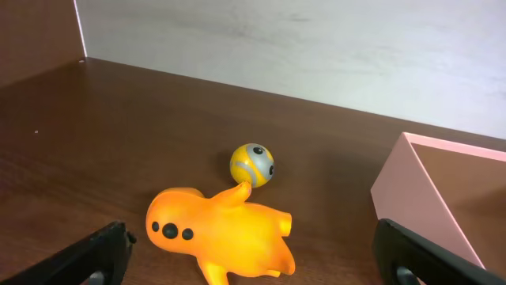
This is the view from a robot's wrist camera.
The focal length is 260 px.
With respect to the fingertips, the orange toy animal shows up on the left side of the frame.
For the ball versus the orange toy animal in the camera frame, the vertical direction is up.
